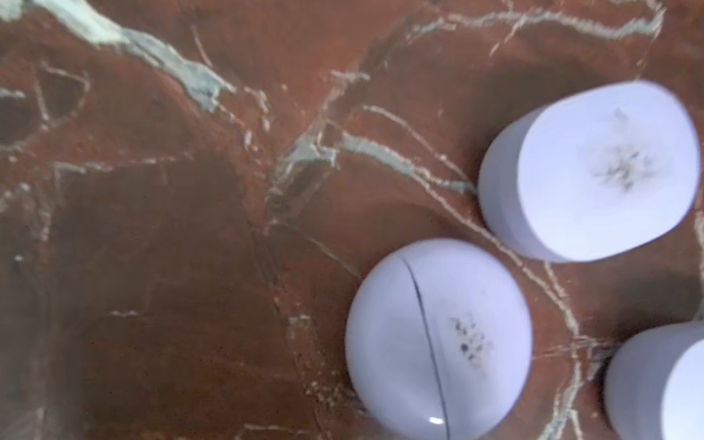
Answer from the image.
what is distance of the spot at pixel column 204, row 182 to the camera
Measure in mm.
117 mm

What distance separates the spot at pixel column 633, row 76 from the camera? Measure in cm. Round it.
16 cm

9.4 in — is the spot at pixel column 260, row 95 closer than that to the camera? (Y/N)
Y

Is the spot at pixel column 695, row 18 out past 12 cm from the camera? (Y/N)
Y

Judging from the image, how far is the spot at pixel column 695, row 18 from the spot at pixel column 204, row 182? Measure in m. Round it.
0.17 m

